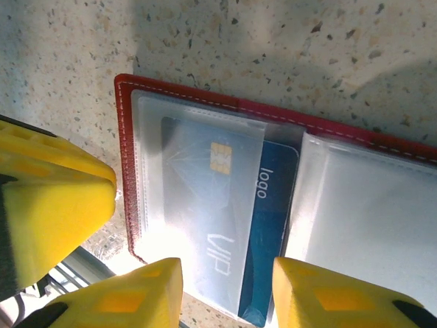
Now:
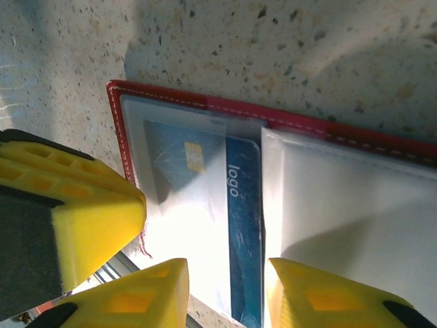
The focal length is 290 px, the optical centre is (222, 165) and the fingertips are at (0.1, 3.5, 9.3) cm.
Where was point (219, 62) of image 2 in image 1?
[260, 70]
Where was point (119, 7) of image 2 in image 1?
[140, 4]
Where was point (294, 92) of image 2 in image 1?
[340, 104]
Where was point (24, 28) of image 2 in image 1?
out of view
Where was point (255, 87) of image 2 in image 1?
[298, 97]
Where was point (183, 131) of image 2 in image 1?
[212, 132]
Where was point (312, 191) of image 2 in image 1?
[354, 195]
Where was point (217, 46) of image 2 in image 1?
[261, 54]
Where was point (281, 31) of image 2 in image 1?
[335, 47]
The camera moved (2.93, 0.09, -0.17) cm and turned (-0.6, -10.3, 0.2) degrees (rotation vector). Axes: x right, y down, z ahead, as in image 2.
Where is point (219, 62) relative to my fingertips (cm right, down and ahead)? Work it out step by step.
In image 1: (260, 70)
Lens distortion: small
Without the rotation = (260, 70) rotated by (0.6, 10.3, -0.2) degrees = (315, 62)
Shift in x = 315 - 219 = 96 px
Pixels from centre = 315 - 222 = 93 px
Depth = (focal length · move right - pixels from centre · move ahead) / shift = (290 · 2.93 - 93 · (-0.17)) / 96 = (849.7 - (-15.81)) / 96 = 865.51 / 96 = 9.0 cm
Right of the camera = (x - centre x) · depth / focal length = (219 - 222) · 9.0 / 290 = -0.1 cm
Down from the camera = (y - centre y) · depth / focal length = (62 - 165) · 9.0 / 290 = -3.2 cm
From the fingertips = (right, down, depth) - fingertips = (-0.1, -3.2, 9.0) - (0.1, 3.5, 9.3) = (-0.2, -6.7, -0.3) cm
Between the fingers? no
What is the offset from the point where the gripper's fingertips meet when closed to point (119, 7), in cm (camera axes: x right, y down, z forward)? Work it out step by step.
In image 1: (140, 4)
Lens distortion: small
Without the rotation = (140, 4) rotated by (0.6, 10.3, -0.2) degrees = (193, 6)
Shift in x = 193 - 119 = 74 px
Pixels from centre = 193 - 222 = -29 px
Depth = (focal length · move right - pixels from centre · move ahead) / shift = (290 · 2.93 - (-29) · (-0.17)) / 74 = (849.7 - 4.93) / 74 = 844.77 / 74 = 11.4 cm
Right of the camera = (x - centre x) · depth / focal length = (119 - 222) · 11.4 / 290 = -4.0 cm
Down from the camera = (y - centre y) · depth / focal length = (7 - 165) · 11.4 / 290 = -6.2 cm
From the fingertips = (right, down, depth) - fingertips = (-4.0, -6.2, 11.4) - (0.1, 3.5, 9.3) = (-4.1, -9.7, 2.1) cm
Between the fingers? no
